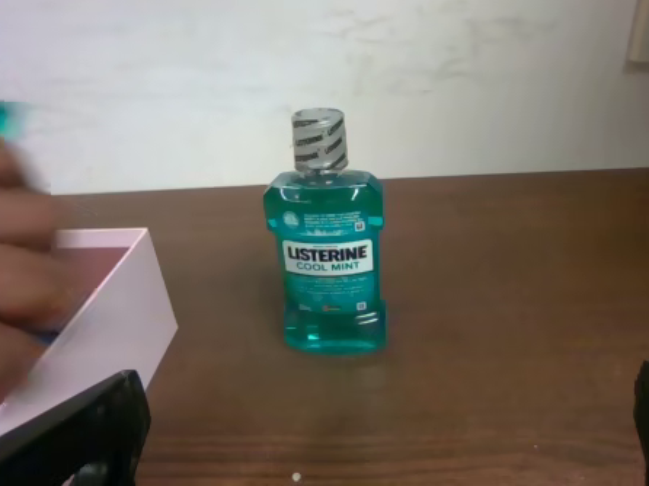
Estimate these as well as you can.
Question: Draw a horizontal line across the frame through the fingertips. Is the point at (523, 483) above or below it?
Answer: Below

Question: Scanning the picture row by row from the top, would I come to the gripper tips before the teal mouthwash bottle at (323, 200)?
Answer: Nope

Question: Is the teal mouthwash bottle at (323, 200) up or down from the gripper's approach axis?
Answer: Down

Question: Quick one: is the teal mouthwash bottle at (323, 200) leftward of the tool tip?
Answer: Yep

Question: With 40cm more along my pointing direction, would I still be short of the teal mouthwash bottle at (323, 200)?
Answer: Nope

